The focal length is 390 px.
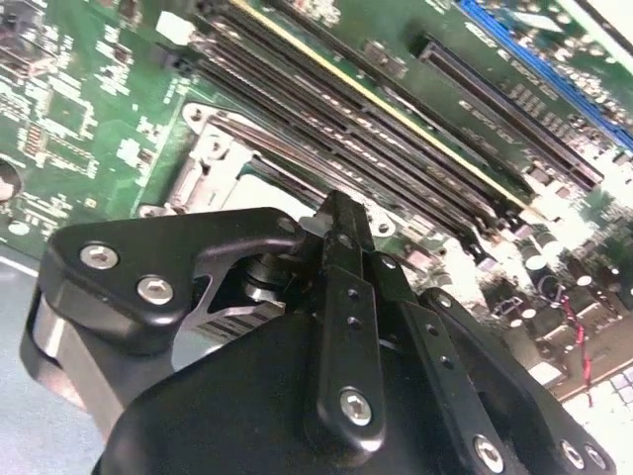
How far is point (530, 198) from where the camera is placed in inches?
5.97

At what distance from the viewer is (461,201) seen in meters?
0.17

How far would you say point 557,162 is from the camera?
15.1 centimetres

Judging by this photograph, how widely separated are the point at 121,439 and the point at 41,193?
0.17 metres

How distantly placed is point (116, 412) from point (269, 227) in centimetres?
5.8

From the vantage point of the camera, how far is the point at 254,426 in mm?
61

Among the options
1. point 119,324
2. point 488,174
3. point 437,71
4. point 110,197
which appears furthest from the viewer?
point 110,197

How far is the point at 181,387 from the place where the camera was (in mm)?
61

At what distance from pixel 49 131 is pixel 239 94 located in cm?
8.7

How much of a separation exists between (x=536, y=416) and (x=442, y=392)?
29mm

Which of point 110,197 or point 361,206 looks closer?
point 361,206

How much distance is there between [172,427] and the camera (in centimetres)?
5.5

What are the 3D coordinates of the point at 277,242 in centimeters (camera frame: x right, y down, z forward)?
(-1.0, 0.2, 10.4)

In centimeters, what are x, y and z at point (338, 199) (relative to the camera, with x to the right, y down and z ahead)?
(0.9, -1.4, 14.8)

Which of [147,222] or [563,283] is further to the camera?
[563,283]

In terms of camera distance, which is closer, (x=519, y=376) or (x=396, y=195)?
(x=519, y=376)

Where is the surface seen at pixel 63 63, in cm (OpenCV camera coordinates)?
(-9.8, -6.7, 15.1)

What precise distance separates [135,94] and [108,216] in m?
0.07

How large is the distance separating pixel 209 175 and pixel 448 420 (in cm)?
13.3

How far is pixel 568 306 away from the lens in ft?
0.58

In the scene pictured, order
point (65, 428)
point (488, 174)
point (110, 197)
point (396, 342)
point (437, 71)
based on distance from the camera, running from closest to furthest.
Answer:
point (396, 342) → point (437, 71) → point (488, 174) → point (110, 197) → point (65, 428)

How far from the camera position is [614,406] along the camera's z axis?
17.1cm

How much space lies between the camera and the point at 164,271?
7.6cm
